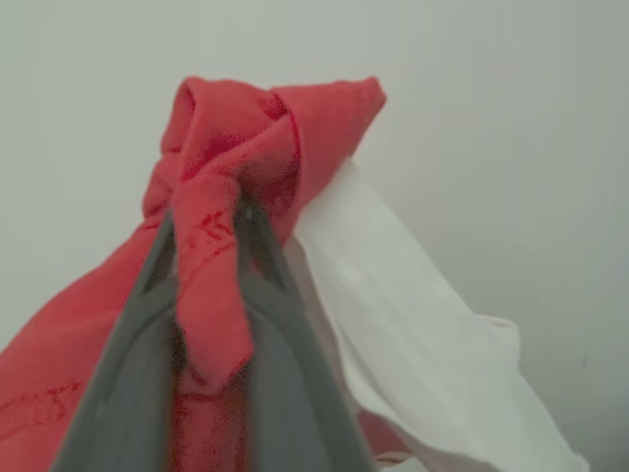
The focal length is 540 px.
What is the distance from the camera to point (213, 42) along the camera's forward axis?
0.387 m

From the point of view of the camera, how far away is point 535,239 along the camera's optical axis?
506mm

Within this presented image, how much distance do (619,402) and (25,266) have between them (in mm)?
566

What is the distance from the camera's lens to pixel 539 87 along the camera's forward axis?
18.56 inches

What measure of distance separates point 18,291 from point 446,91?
1.248 feet

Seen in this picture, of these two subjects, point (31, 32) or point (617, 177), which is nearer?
point (31, 32)

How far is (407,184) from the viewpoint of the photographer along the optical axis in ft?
1.502

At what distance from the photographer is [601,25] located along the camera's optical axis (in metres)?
0.475

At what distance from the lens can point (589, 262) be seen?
1.731 ft

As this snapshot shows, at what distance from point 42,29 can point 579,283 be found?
506 mm

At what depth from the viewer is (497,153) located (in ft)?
1.556

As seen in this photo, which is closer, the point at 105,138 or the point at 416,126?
the point at 105,138

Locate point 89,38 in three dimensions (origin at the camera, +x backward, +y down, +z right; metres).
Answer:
(-0.361, -0.147, -0.165)

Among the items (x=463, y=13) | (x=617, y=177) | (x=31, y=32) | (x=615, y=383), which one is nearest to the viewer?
(x=31, y=32)

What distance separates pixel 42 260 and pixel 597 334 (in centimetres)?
50.3

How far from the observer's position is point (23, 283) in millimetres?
386

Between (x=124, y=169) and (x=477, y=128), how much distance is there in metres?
0.290

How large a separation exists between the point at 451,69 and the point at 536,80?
76 mm

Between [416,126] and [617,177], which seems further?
[617,177]

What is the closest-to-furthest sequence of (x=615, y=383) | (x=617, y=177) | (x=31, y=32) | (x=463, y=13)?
(x=31, y=32)
(x=463, y=13)
(x=617, y=177)
(x=615, y=383)

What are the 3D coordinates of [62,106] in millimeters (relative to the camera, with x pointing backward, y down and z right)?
(-366, -97, -187)

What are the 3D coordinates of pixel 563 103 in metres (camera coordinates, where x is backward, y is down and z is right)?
(-0.481, -0.112, 0.206)

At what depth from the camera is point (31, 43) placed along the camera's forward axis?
350mm
